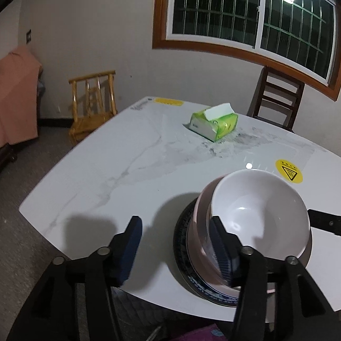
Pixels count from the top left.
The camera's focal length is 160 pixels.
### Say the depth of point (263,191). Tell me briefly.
Maybe 177 millimeters.

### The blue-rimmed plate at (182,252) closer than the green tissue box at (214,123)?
yes

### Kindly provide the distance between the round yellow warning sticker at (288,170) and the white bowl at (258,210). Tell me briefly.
Best guess: 298 millimeters.

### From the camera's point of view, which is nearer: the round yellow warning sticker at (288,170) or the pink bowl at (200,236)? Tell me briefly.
Looks like the pink bowl.

